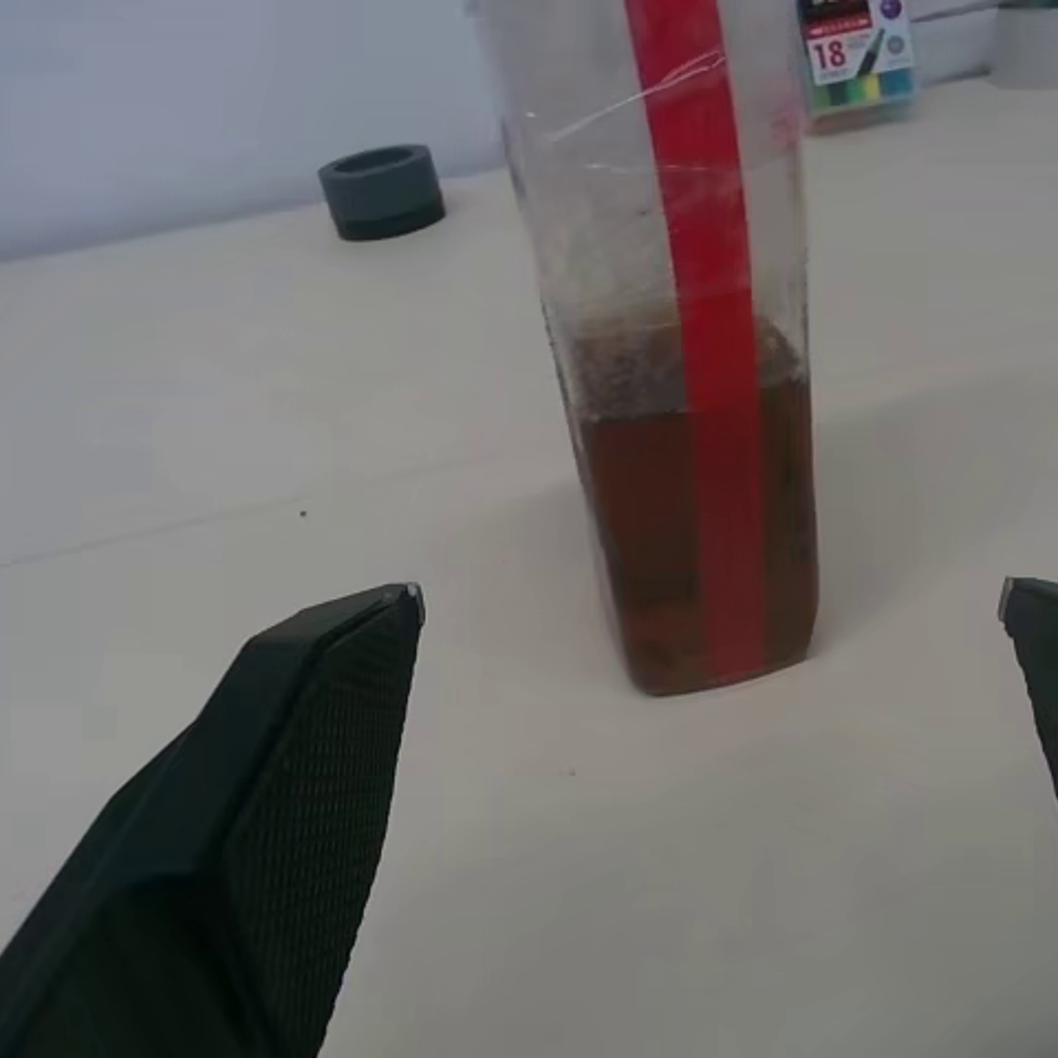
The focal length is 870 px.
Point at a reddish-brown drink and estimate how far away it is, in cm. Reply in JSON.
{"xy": [684, 514], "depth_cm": 16.8}
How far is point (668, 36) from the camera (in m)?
0.13
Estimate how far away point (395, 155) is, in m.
0.52
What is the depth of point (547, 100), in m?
0.13
